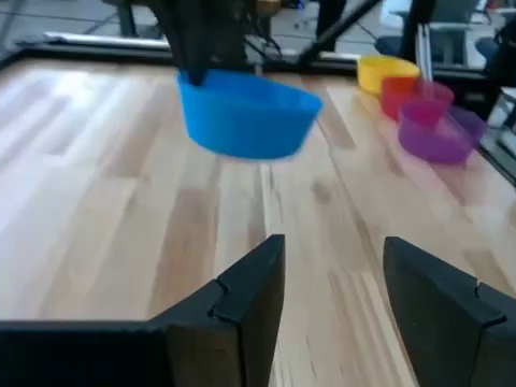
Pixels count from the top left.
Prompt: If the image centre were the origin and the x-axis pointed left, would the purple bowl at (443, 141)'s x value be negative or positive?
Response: negative

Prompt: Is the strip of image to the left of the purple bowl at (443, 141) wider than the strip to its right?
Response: yes

